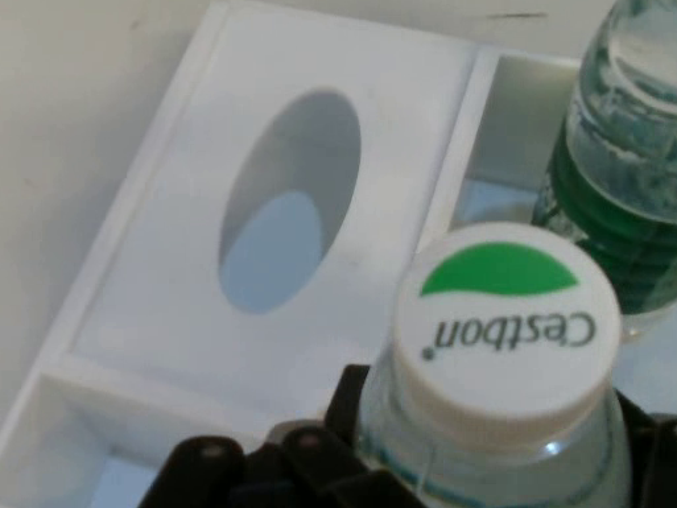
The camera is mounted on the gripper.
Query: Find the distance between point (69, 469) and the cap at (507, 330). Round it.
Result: 20 cm.
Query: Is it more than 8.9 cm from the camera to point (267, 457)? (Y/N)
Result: Y.
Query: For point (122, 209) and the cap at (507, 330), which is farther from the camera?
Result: Point (122, 209).
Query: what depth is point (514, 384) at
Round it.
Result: 12 cm.
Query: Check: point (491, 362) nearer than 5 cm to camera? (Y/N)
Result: N.
